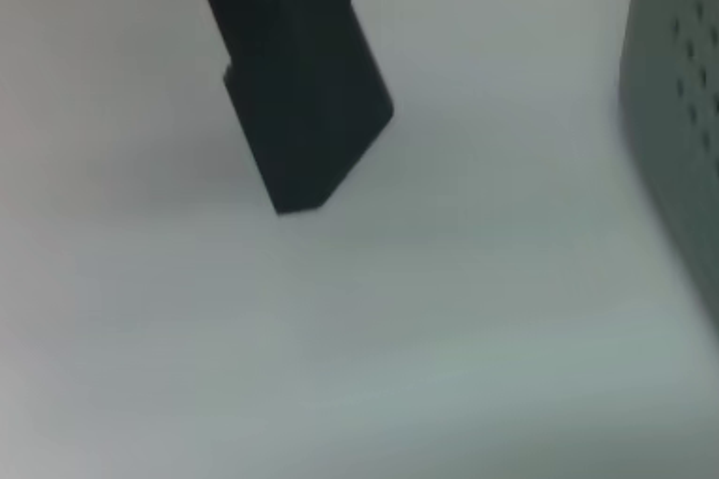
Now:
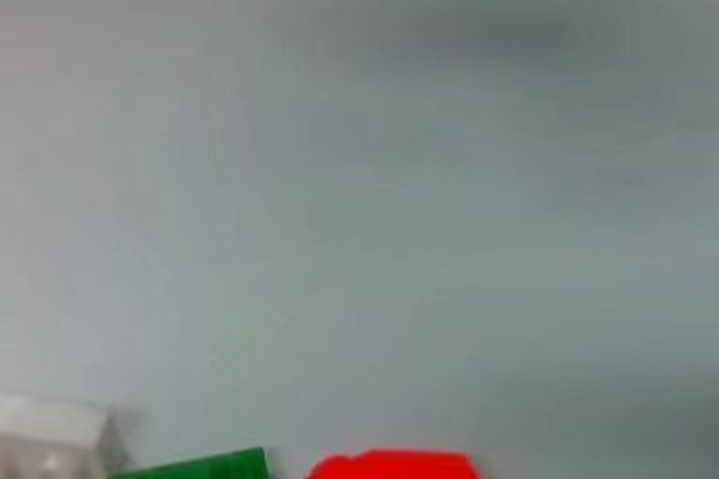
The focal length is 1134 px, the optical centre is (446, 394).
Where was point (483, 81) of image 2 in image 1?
[267, 214]
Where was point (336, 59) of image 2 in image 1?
[107, 211]
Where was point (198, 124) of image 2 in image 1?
out of view
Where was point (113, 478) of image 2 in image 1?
out of view
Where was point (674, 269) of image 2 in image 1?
[493, 384]
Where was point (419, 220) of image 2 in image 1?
[220, 373]
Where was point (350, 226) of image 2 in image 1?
[145, 391]
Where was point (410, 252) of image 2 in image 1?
[214, 410]
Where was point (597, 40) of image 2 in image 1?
[378, 156]
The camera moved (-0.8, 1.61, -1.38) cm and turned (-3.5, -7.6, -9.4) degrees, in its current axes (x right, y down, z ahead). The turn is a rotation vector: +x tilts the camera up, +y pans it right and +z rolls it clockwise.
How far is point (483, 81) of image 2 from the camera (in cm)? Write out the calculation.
In image 1: (267, 214)
Lens distortion: small
With the camera's turn undone = (267, 214) rotated by (3.5, 7.6, 9.4) degrees = (454, 130)
Parallax in y = 130 - 81 = 49 px
Pixels from centre = 130 - 394 = -264 px
Depth = (focal length · move down - pixels from centre · move ahead) / parallax = (1134 · 1.61 - (-264) · (-1.38)) / 49 = (1825.74 - 364.32) / 49 = 1461.42 / 49 = 29.8 cm
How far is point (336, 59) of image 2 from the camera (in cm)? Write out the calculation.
In image 1: (107, 211)
Lens distortion: small
With the camera's turn undone = (107, 211) rotated by (3.5, 7.6, 9.4) degrees = (301, 105)
Parallax in y = 105 - 59 = 46 px
Pixels from centre = 105 - 394 = -289 px
Depth = (focal length · move down - pixels from centre · move ahead) / parallax = (1134 · 1.61 - (-289) · (-1.38)) / 46 = (1825.74 - 398.82) / 46 = 1426.92 / 46 = 31.0 cm
